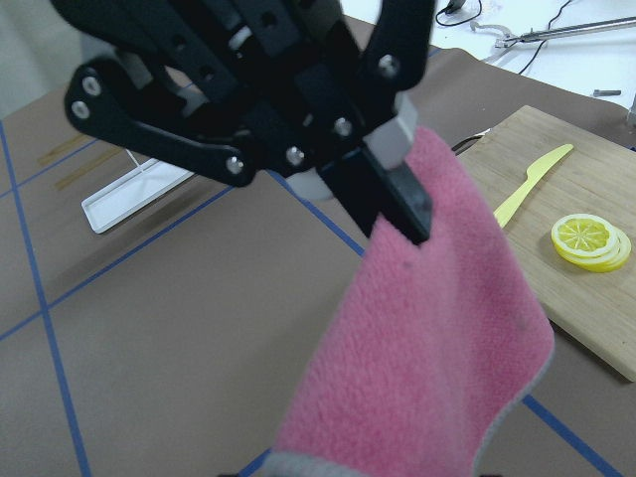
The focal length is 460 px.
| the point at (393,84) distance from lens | 4.9 inches |
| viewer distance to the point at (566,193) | 21.1 inches |
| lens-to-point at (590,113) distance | 24.7 inches |
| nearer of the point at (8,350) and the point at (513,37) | the point at (8,350) |
